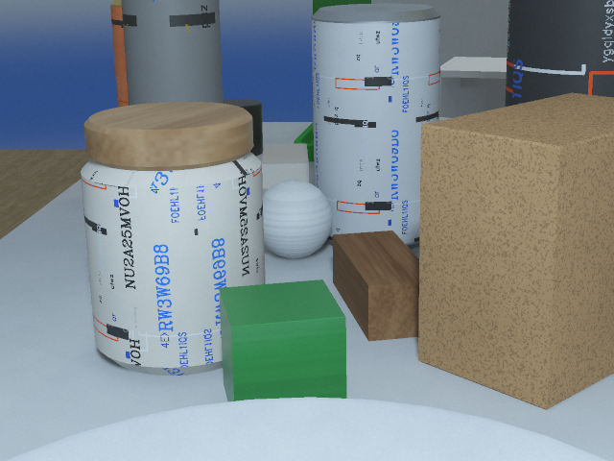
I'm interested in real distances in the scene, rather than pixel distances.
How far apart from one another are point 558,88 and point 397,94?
3.42 inches

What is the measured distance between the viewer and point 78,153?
16.924 ft

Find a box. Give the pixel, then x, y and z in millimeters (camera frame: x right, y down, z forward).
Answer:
(520, 247), at (72, 6, 344)

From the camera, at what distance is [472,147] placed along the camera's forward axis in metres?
0.350

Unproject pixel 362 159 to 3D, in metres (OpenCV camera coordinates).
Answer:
(0.028, -0.035, 0.507)

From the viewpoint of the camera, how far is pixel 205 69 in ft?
1.801

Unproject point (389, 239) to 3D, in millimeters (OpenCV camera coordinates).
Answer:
(38, 4, 465)

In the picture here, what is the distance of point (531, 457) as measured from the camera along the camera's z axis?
0.282 meters

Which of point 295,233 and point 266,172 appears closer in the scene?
point 295,233

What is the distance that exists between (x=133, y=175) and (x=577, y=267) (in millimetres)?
158

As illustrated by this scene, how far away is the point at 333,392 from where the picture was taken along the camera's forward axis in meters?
0.342

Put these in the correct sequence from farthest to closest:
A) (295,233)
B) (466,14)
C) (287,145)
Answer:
(466,14)
(287,145)
(295,233)

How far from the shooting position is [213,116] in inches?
14.90

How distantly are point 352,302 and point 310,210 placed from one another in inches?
2.92

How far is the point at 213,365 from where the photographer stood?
15.09 inches

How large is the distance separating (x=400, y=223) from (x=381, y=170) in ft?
0.098

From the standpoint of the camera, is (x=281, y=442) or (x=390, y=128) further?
(x=390, y=128)

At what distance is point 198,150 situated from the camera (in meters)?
0.360
